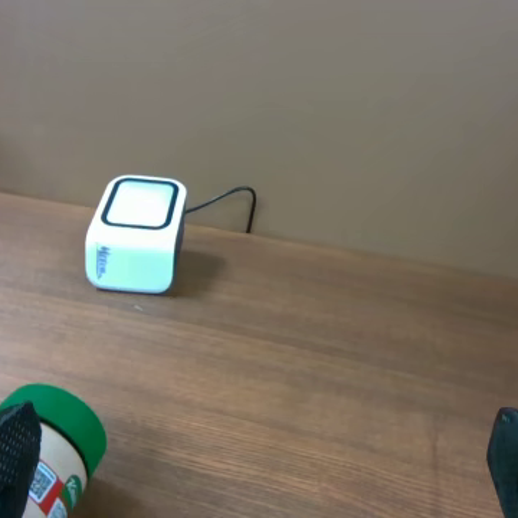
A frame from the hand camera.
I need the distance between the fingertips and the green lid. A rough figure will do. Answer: 192 mm
